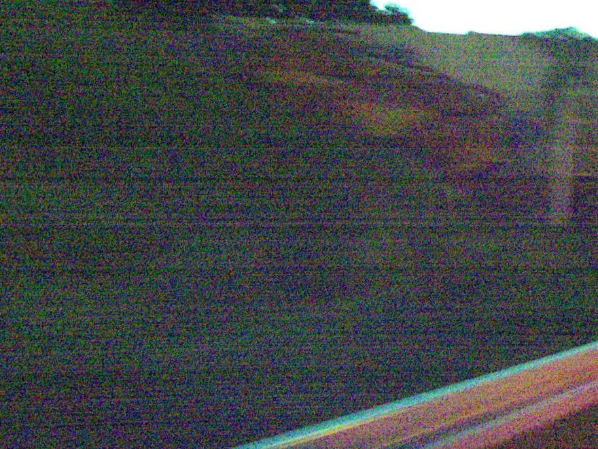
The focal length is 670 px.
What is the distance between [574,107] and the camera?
1185 centimetres

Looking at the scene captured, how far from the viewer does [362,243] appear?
19.7ft

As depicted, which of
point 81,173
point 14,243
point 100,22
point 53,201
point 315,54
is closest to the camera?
point 14,243

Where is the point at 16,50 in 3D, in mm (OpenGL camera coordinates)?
(-2947, 1795, -7789)

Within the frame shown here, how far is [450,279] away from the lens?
6.56 m

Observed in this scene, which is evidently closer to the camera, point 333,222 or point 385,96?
point 333,222

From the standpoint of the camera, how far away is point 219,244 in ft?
18.7

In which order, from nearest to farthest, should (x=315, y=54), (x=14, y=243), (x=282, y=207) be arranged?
(x=14, y=243) < (x=282, y=207) < (x=315, y=54)

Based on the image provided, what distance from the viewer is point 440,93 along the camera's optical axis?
11.8 m

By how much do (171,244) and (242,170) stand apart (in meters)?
2.37

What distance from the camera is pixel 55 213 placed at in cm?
585

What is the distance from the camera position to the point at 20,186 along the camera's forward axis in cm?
569

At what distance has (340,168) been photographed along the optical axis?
27.7ft

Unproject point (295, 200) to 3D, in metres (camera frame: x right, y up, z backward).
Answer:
(-0.02, 0.26, -7.60)

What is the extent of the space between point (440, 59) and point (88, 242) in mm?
8159

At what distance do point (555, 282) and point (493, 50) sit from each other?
547 centimetres

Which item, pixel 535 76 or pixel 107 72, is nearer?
pixel 107 72

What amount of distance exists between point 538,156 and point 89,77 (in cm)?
791

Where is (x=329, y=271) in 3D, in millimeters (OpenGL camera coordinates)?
(299, -417, -6292)

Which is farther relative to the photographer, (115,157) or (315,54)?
(315,54)

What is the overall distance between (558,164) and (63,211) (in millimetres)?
8972

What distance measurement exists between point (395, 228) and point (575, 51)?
6.88 metres

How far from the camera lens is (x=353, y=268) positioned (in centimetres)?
593
